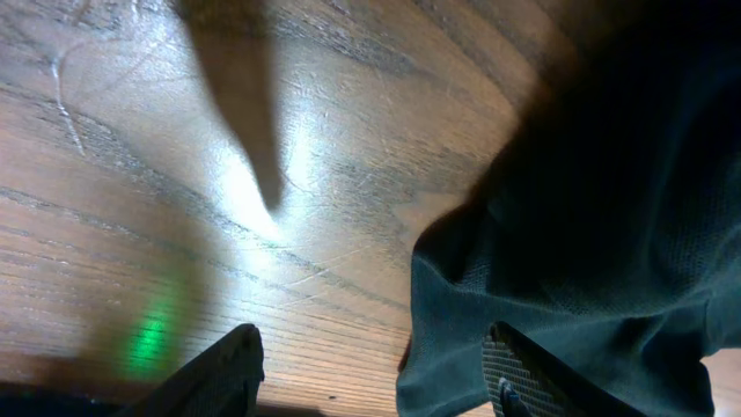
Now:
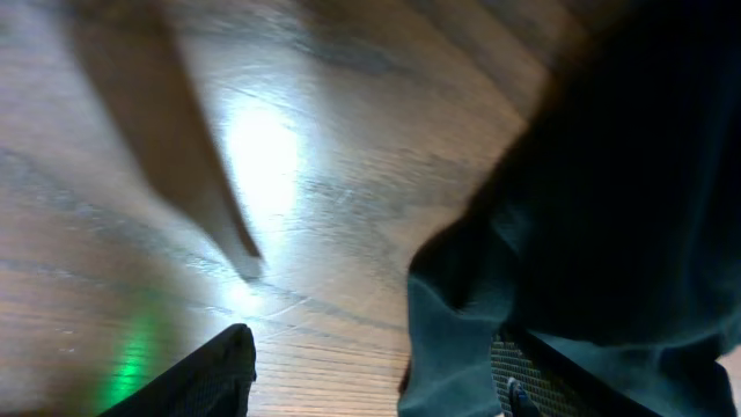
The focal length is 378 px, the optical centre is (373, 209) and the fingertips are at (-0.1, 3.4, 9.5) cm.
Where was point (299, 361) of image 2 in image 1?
[311, 332]
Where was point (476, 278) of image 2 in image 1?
[475, 260]
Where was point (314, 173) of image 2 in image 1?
[342, 156]
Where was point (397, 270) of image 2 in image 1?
[405, 250]
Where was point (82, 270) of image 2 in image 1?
[139, 229]
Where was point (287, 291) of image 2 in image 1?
[308, 262]
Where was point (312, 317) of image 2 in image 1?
[327, 289]
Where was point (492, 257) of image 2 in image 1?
[490, 242]
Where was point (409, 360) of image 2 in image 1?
[409, 339]
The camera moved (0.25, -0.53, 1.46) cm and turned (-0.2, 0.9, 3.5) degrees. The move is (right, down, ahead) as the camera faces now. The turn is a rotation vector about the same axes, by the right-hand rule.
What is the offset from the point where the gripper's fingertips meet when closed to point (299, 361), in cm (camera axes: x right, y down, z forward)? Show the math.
Match in image 1: (311, 332)
Lens distortion: small
With the camera's turn undone = (311, 332) rotated by (0.2, -0.9, -3.5) degrees = (313, 335)
Shift in y = 335 - 361 = -26 px
Pixels from centre = 335 - 209 = 126 px
Depth = (focal length * move down - pixels from centre * move ahead) / shift = (378 * (-0.53) - 126 * 1.46) / (-26) = (-200.34 - 183.96) / (-26) = -384.3 / (-26) = 14.8 cm
Right of the camera = (x - centre x) * depth / focal length = (299 - 373) * 14.8 / 378 = -2.9 cm
Down from the camera = (y - centre y) * depth / focal length = (361 - 209) * 14.8 / 378 = 6.0 cm
From the fingertips = (right, down, depth) - fingertips = (-2.9, 6.0, 14.8) - (-0.1, 3.4, 9.5) = (-2.8, 2.6, 5.3) cm
Between the fingers? no
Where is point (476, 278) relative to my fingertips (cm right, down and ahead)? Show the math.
Match in image 1: (475, 260)
Lens distortion: small
With the camera's turn undone = (475, 260) rotated by (0.2, -0.9, -3.5) degrees = (471, 252)
Shift in y = 252 - 278 = -26 px
Pixels from centre = 252 - 209 = 43 px
Depth = (focal length * move down - pixels from centre * move ahead) / shift = (378 * (-0.53) - 43 * 1.46) / (-26) = (-200.34 - 62.78) / (-26) = -263.12 / (-26) = 10.1 cm
Right of the camera = (x - centre x) * depth / focal length = (476 - 373) * 10.1 / 378 = 2.8 cm
Down from the camera = (y - centre y) * depth / focal length = (278 - 209) * 10.1 / 378 = 1.8 cm
From the fingertips = (right, down, depth) - fingertips = (2.8, 1.8, 10.1) - (-0.1, 3.4, 9.5) = (2.9, -1.6, 0.6) cm
Between the fingers? maybe
